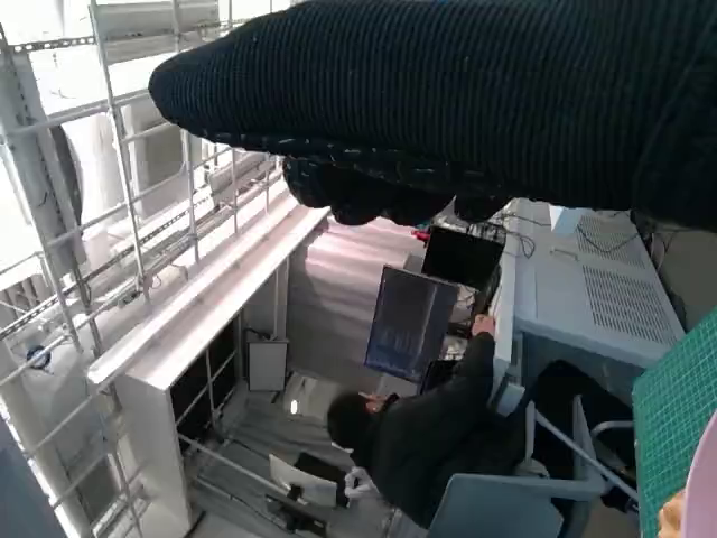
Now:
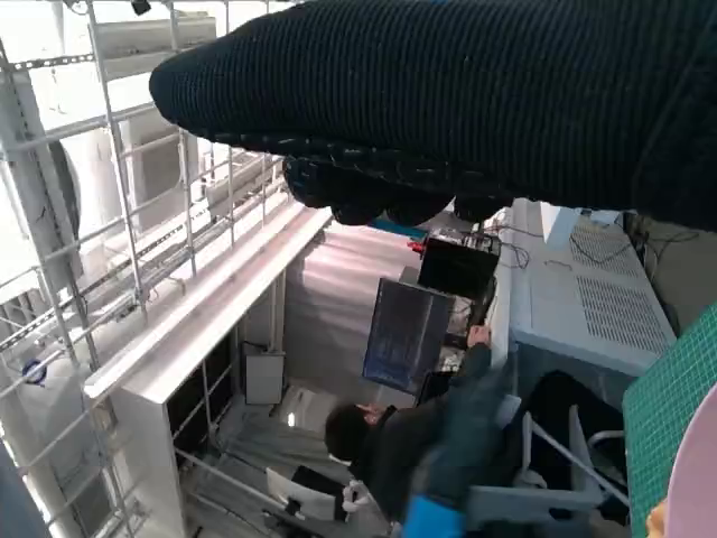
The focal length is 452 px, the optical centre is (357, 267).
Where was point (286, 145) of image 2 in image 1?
on the gripper
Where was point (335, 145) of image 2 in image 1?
on the gripper
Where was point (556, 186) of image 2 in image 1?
on the gripper
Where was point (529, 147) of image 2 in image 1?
on the gripper
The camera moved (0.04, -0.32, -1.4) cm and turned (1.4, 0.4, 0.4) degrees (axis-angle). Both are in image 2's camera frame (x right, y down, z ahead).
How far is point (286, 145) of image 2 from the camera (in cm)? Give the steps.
Match in image 1: it moves with the camera, so can't triangulate
Depth ≈ 7.4 cm
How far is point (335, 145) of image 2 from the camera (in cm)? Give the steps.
Match in image 1: it moves with the camera, so can't triangulate
Depth ≈ 6.9 cm
